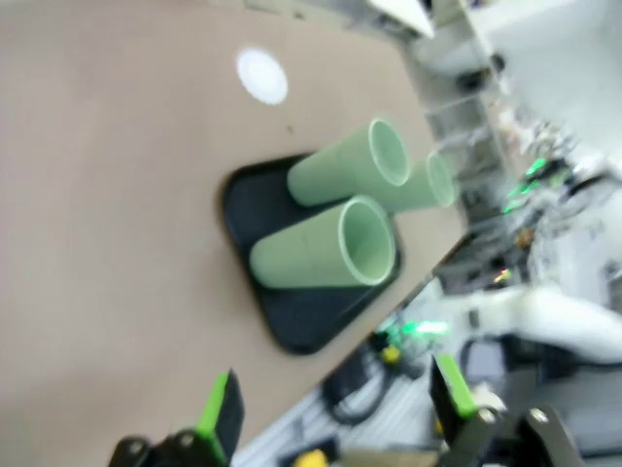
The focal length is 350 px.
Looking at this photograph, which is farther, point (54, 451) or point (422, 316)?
point (422, 316)

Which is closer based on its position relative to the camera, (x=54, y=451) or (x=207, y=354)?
(x=54, y=451)

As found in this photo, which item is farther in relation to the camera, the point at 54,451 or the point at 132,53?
the point at 132,53

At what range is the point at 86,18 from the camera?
29.8cm

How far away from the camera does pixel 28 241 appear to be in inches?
9.96

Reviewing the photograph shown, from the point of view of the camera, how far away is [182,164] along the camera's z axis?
386mm

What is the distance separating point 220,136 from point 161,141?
0.083 m

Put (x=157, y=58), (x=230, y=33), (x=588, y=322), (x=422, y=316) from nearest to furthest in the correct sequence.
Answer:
(x=157, y=58)
(x=230, y=33)
(x=588, y=322)
(x=422, y=316)

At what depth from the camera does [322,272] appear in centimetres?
35.7

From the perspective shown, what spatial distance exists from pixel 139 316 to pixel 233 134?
0.256 meters

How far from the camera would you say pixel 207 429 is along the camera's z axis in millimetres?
95

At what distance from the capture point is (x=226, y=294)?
1.331 ft

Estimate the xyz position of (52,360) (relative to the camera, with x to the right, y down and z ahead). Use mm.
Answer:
(-239, 112, 253)

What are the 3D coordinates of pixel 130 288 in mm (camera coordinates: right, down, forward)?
(-182, 49, 325)

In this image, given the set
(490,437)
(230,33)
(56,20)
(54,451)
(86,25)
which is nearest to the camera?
(490,437)

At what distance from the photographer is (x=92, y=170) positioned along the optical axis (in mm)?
307

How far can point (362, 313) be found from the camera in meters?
0.577

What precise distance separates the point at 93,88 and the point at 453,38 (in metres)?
3.859

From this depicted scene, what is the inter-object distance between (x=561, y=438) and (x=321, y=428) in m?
0.676

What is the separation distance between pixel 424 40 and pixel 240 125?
3772mm

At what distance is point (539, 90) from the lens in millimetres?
3729

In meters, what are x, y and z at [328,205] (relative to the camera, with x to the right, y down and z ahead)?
(0.026, -0.053, 0.551)

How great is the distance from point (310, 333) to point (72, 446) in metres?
0.339
